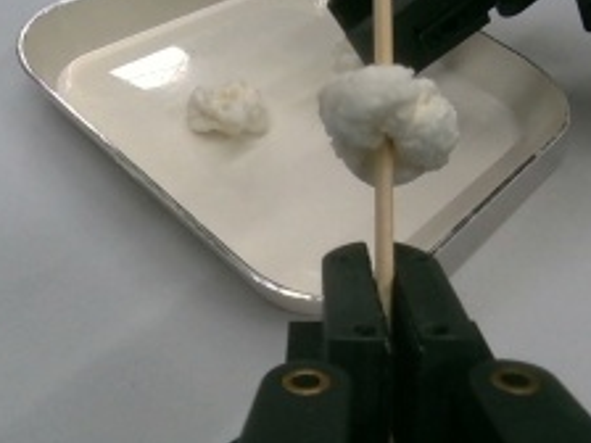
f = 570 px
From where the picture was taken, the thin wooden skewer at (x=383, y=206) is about 96 millimeters away.
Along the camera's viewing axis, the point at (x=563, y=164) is 215 millimeters out.
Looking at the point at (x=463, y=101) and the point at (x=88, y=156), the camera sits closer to the point at (x=88, y=156).
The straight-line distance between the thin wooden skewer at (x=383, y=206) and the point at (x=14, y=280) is 106 millimeters.
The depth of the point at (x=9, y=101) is 194 millimeters.
